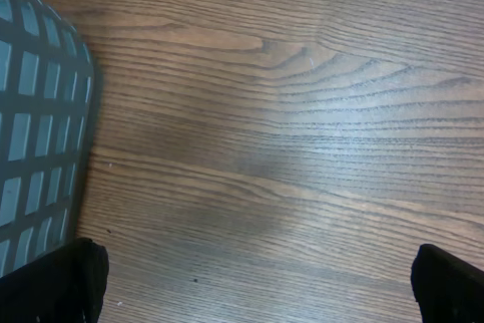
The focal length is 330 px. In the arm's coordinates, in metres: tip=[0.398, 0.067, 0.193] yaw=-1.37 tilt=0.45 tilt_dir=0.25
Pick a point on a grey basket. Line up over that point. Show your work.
Grey basket: at (16, 83)
Going straight down, the gripper lands at: (258, 180)
Error right in the image ≈ -0.124 m
Error up in the image ≈ 0.063 m
Image right, in the arm's axes = (cos(yaw), sin(yaw)) = (cos(-1.37), sin(-1.37)) = (0.199, -0.980)
Image up, in the arm's axes = (-sin(yaw), cos(yaw)) = (0.980, 0.199)
Move = error right * image right + error up * image up = -0.124 * (0.199, -0.980) + 0.063 * (0.980, 0.199) = (0.037, 0.134) m
New position = tip + move = (0.398, 0.067) + (0.037, 0.134) = (0.435, 0.201) m
Length of the move = sqrt(0.037^2 + 0.134^2) = 0.139 m
Already lined up (within 0.02 m)? 0.139 >= 0.02, so no
